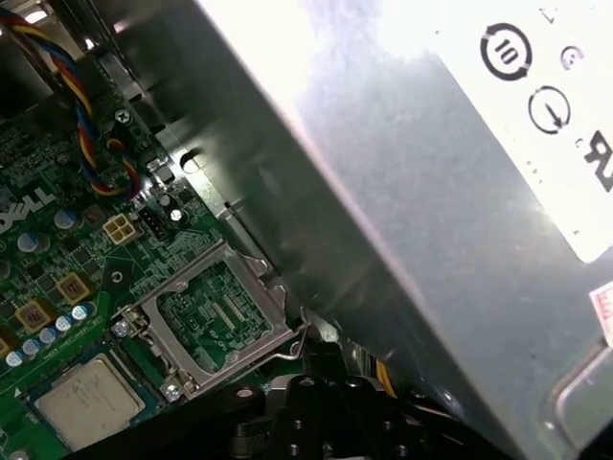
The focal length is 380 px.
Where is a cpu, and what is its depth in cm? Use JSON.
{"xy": [91, 402], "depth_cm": 15.7}
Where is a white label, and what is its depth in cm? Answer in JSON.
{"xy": [575, 124], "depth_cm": 4.4}
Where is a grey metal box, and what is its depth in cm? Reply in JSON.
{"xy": [431, 193], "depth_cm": 4.0}
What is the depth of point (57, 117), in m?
0.156
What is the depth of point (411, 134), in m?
0.040
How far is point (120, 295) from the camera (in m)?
0.166
